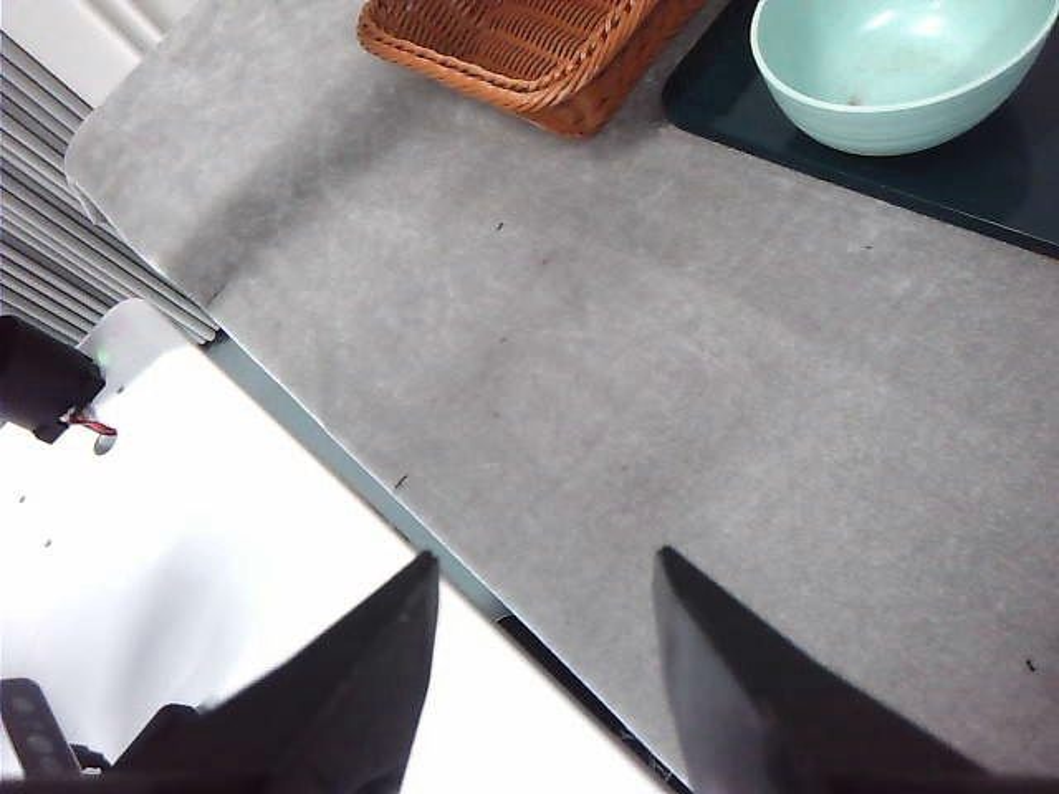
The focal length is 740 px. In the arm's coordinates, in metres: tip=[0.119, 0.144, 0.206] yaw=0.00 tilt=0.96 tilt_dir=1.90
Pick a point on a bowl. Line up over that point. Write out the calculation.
Bowl: pixel (894, 68)
Where the gripper would land: (760, 713)
Gap right in the picture ≈ 0.105 m
Gap up in the picture ≈ 0.286 m
Picture right, in the arm's axes = (cos(yaw), sin(yaw)) = (cos(0.00), sin(0.00)) = (1.000, 0.000)
Picture up, in the arm's axes = (-sin(yaw), cos(yaw)) = (0.000, 1.000)
Move = gap right · picture right + gap up · picture up = 0.105 · (1.000, 0.000) + 0.286 · (0.000, 1.000) = (0.105, 0.286) m
Goal = tip + move = (0.119, 0.144) + (0.105, 0.286) = (0.224, 0.430) m
Length of the move = √(0.105² + 0.286²) = 0.305 m
Lined up before the move (within 0.02 m)? 0.305 ≥ 0.02, so no
